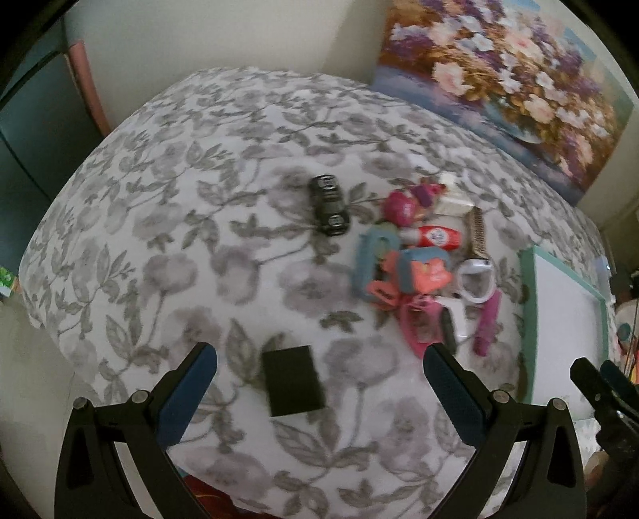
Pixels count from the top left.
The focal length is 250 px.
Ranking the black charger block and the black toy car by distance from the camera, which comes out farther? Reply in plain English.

Of the black charger block and the black toy car, the one sitting further away is the black toy car.

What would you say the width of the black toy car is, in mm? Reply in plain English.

Side to side, the width of the black toy car is about 31 mm.

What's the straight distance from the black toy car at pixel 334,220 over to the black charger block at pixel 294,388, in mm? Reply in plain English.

The real-world distance between the black toy car at pixel 334,220 and the black charger block at pixel 294,388 is approximately 159 mm.

